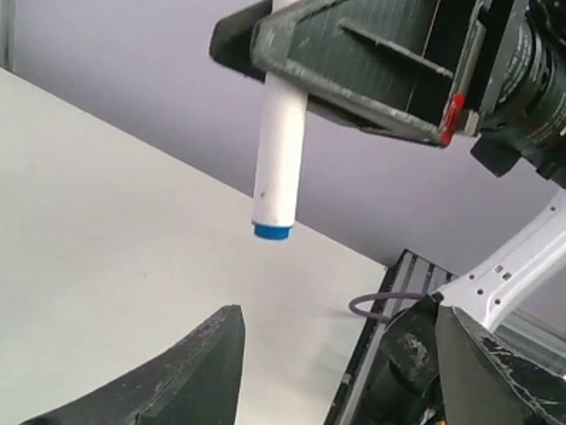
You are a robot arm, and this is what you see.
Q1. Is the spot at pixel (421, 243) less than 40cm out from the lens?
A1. Nope.

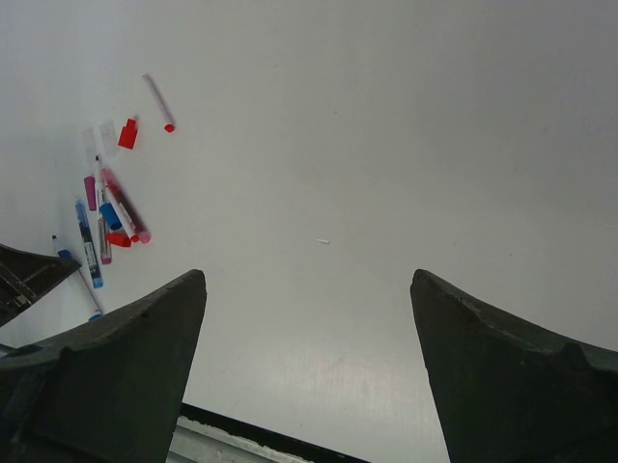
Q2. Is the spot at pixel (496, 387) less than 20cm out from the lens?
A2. Yep.

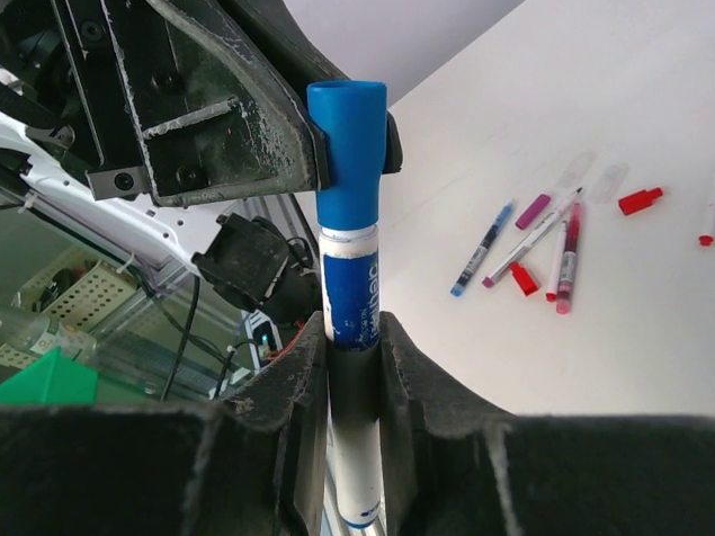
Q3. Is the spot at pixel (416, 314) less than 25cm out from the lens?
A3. Nope.

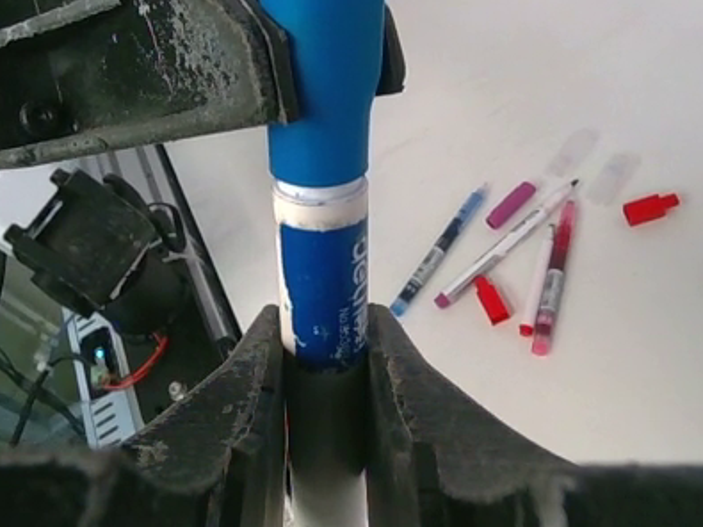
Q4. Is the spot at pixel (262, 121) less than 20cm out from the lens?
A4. Yep.

